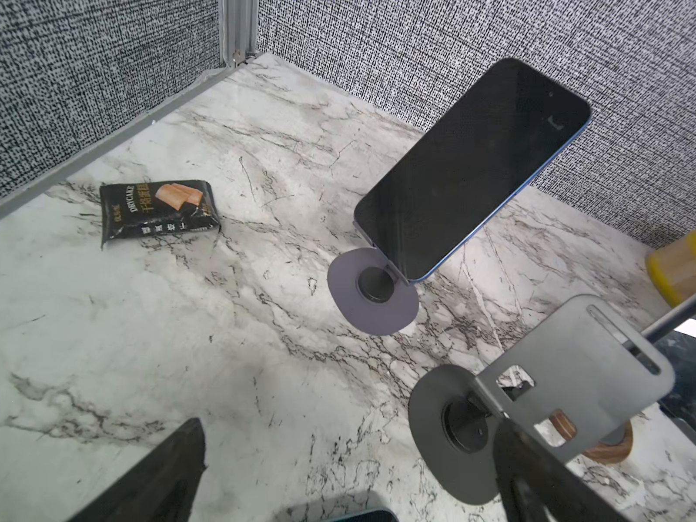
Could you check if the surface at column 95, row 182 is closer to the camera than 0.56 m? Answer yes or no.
yes
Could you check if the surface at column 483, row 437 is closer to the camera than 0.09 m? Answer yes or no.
no
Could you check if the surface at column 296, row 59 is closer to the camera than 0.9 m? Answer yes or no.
yes
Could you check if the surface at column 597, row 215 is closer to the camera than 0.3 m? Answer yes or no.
no
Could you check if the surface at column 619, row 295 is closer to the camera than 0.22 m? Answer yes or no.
no
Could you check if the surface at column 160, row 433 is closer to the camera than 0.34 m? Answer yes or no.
yes
